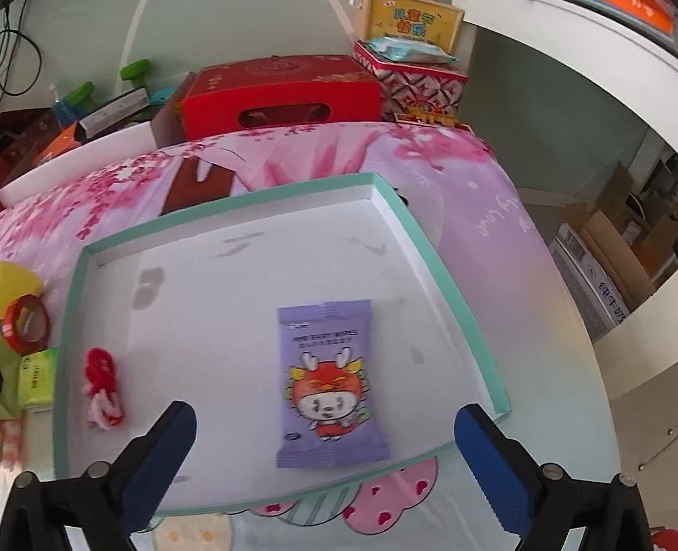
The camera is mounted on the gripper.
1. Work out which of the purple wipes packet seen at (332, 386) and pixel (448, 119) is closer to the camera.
the purple wipes packet seen at (332, 386)
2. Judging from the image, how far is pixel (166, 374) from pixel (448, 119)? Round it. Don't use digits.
sixty centimetres
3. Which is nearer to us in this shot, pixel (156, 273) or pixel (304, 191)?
pixel (156, 273)
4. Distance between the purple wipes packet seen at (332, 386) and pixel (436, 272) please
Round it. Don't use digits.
eleven centimetres
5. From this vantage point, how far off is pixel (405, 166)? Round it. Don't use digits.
thirty-four centimetres
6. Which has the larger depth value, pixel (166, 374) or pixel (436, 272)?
pixel (436, 272)
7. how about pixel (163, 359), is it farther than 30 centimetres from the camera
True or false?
false
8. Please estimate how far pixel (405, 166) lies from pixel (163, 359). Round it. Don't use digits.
thirty-one centimetres
